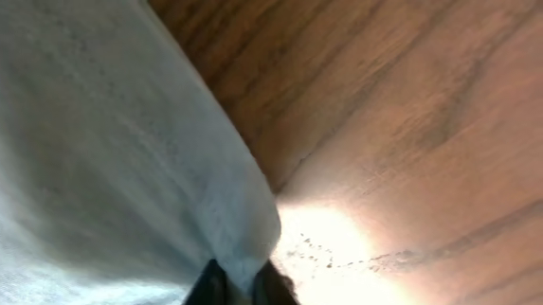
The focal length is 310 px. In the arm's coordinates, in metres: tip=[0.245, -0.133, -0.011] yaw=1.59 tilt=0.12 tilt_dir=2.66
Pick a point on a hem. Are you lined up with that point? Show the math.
Hem: at (190, 114)
Going straight down, the gripper lands at: (236, 282)
Error right in the picture ≈ -0.011 m
Error up in the picture ≈ 0.051 m
Picture right, in the arm's axes = (cos(yaw), sin(yaw)) = (cos(1.59), sin(1.59)) = (-0.019, 1.000)
Picture up, in the arm's axes = (-sin(yaw), cos(yaw)) = (-1.000, -0.019)
Move = error right × picture right + error up × picture up = -0.011 × (-0.019, 1.000) + 0.051 × (-1.000, -0.019) = (-0.051, -0.012) m
Goal = tip + move = (0.245, -0.133) + (-0.051, -0.012) = (0.194, -0.145) m
Length of the move = √((-0.051)² + (-0.012)²) = 0.052 m
Lined up (within 0.02 m)? 0.052 ≥ 0.02, so no
